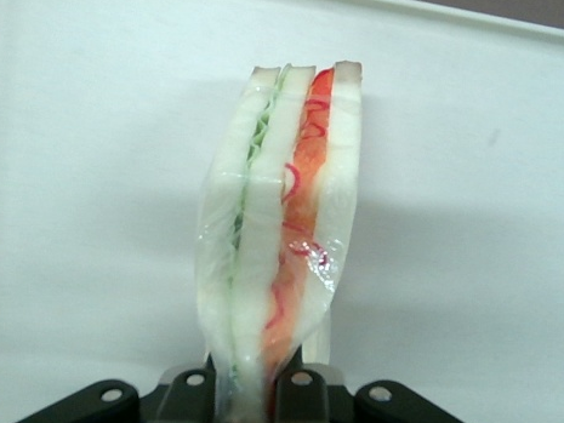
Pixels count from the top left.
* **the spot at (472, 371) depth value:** 26.6 cm
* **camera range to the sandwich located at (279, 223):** 12.9 cm
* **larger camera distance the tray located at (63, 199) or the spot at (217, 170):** The tray located at (63, 199)
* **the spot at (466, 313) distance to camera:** 25.9 cm
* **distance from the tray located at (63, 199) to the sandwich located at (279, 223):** 15.3 cm
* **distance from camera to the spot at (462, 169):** 24.5 cm
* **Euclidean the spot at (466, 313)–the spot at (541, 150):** 9.8 cm
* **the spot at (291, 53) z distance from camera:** 23.0 cm
